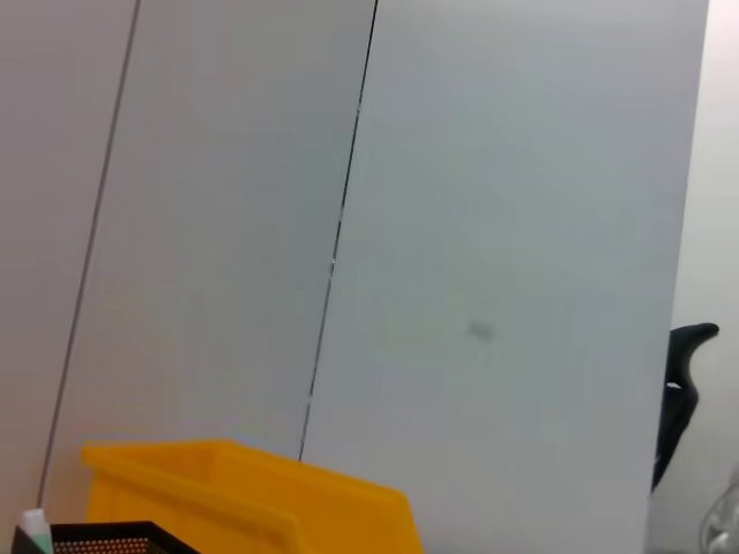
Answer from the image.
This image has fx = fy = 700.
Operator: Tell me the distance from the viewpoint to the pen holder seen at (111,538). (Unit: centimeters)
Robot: 37.3
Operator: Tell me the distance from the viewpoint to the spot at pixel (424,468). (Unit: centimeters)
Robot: 83.9
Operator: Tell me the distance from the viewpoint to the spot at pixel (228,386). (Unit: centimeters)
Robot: 70.8
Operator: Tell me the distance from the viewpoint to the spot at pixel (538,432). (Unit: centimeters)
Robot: 81.0
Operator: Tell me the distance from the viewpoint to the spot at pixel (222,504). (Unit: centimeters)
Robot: 42.3
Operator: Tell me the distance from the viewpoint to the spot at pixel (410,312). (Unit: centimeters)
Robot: 86.6
